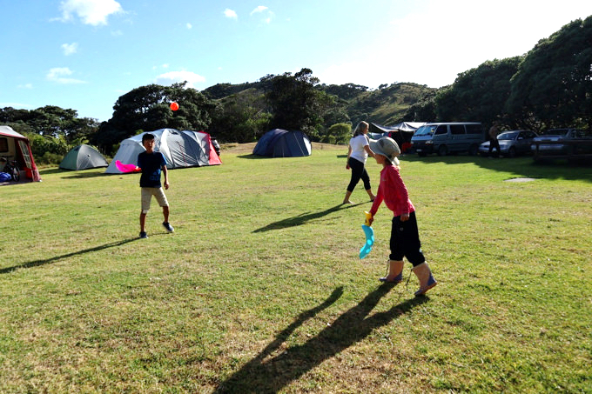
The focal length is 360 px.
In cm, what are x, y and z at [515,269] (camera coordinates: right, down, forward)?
(246, 81, 404)

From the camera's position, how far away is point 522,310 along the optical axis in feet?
10.4

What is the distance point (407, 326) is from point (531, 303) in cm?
122

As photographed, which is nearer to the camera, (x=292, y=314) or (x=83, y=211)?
(x=292, y=314)

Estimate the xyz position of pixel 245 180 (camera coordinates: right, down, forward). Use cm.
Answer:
(-184, -61, 1328)

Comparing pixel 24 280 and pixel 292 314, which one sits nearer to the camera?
pixel 292 314

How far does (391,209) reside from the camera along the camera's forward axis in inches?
144

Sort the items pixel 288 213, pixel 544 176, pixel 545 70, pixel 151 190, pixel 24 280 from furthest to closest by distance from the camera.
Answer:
pixel 545 70
pixel 544 176
pixel 288 213
pixel 151 190
pixel 24 280

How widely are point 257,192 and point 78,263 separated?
5822mm

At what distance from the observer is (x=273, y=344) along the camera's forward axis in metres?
2.87

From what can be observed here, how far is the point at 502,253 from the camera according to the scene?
453 centimetres

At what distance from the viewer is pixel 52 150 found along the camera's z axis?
23.1 m

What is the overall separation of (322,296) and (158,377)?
1.67 meters

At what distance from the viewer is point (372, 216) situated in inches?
152

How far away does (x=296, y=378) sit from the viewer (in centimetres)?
248

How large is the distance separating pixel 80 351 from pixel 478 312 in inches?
131

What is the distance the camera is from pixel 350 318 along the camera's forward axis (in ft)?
10.5

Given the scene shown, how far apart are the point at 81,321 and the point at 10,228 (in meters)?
5.20

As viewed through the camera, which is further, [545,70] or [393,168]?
[545,70]

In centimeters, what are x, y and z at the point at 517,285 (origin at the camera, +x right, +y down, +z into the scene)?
(223, 89, 363)

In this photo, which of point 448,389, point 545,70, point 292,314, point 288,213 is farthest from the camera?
point 545,70

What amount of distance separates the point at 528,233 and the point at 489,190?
400 centimetres

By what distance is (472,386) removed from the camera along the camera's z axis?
7.64 ft
